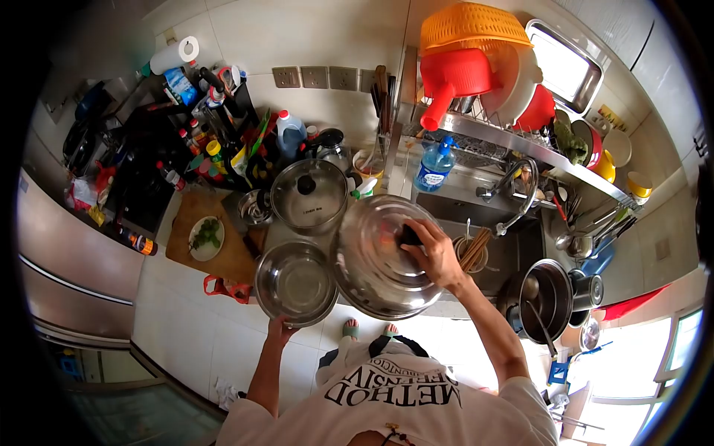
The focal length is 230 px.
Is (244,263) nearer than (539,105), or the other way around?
(539,105)

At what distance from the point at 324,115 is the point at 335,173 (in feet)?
0.722

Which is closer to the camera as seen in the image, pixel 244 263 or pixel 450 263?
pixel 450 263

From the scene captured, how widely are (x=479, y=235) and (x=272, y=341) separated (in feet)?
2.657

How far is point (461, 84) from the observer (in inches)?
13.17

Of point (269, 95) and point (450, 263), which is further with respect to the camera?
point (269, 95)

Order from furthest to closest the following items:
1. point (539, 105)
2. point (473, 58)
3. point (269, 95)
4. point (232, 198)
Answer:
point (232, 198) → point (269, 95) → point (539, 105) → point (473, 58)

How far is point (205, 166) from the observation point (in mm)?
810

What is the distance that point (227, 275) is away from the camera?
0.687 metres

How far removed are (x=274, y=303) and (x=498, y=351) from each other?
597 millimetres

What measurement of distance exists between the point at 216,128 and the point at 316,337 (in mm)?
1307

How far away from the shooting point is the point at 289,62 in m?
0.562

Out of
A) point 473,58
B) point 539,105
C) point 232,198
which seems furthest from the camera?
point 232,198

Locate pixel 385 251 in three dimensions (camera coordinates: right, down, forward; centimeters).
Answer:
(3.9, 7.0, 45.0)

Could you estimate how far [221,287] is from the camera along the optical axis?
0.747 meters

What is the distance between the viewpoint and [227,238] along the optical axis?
724 mm

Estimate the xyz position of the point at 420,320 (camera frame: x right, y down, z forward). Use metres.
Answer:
(0.368, 0.704, 1.396)

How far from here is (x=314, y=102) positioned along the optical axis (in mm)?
709

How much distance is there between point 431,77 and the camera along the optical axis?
357 millimetres

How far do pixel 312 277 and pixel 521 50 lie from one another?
33.12 inches

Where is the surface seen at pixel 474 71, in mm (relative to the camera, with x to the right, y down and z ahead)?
(194, -258, 315)

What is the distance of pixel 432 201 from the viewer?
3.526 ft

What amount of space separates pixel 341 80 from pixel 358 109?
0.431ft
